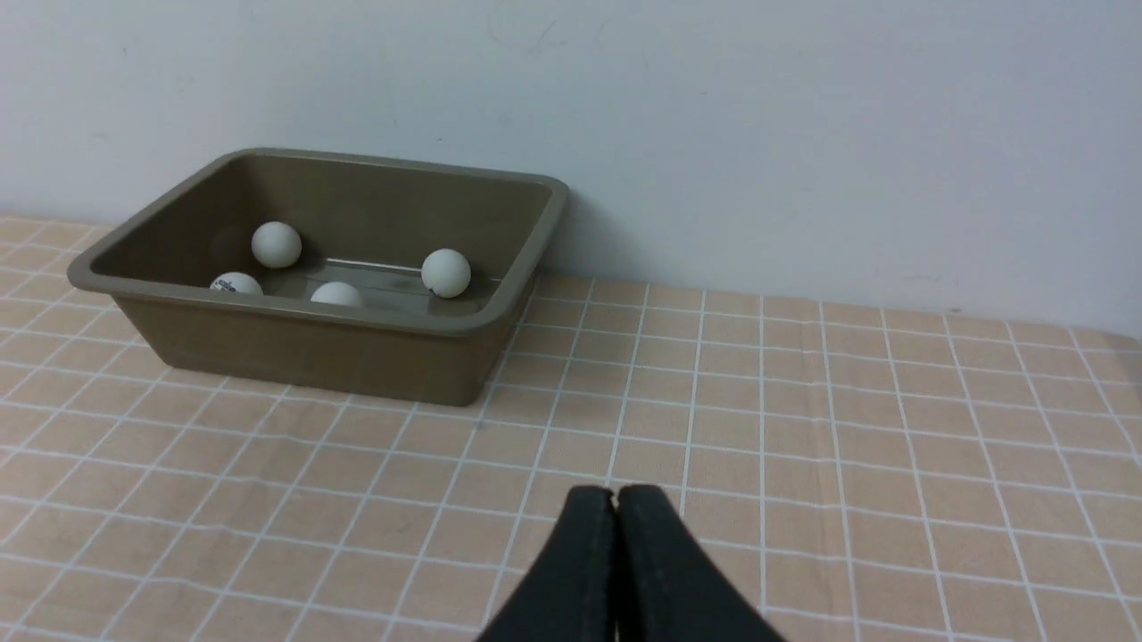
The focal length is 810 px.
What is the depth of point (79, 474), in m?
0.512
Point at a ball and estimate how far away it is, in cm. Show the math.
Location: (446, 270)
Opposite edges: (421, 273), (470, 273)
Size in the image = 470 - 421 = 49 px
True size ≈ 4.0 cm
Distance = focal length * true size / size in the image = 810 * 4.0 / 49 = 66.1 cm
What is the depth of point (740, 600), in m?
0.084
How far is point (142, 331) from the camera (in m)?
0.569
